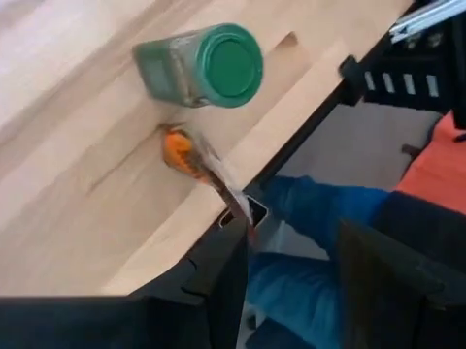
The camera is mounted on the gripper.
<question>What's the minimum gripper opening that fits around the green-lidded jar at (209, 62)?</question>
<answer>1.7 inches</answer>
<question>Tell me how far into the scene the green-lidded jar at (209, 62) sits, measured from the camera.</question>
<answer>6.5 inches</answer>
